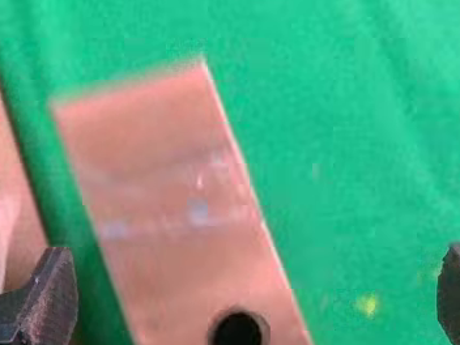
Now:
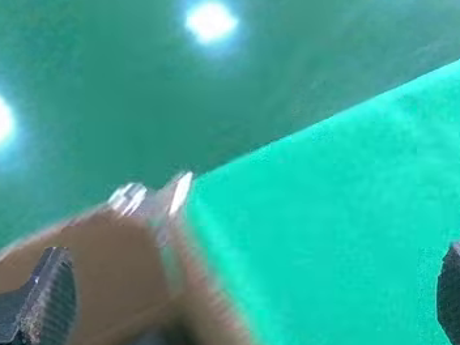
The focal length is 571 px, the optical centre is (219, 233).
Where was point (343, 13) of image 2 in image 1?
out of view
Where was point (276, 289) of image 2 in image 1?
[96, 44]
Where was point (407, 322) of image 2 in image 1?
[231, 113]
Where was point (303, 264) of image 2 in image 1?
[135, 22]
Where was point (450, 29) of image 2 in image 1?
out of view
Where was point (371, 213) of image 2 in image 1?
out of view
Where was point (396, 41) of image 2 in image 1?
out of view
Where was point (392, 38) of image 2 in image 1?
out of view
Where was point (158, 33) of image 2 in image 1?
out of view
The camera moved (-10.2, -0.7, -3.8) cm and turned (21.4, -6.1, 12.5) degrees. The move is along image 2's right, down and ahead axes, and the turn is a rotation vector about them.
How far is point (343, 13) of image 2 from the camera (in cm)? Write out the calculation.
Match in image 1: out of view, so can't triangulate
Estimated depth ≈ 59.8 cm
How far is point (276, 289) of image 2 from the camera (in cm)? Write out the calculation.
Match in image 1: (96, 44)
Lens distortion: small
With the camera's turn undone = (96, 44) rotated by (-21.4, 6.1, -12.5) degrees = (149, 286)
Parallax in x = 149 − 276 = -127 px
Pixels from centre = 149 − 219 = -70 px
Depth = (focal length × move right − pixels from centre × move ahead) ÷ parallax = (571 × (-10.2) − (-70) × (-3.8)) ÷ (-127) = (-5824.2 − 266) ÷ (-127) = -6090.2 ÷ (-127) = 48.0 cm
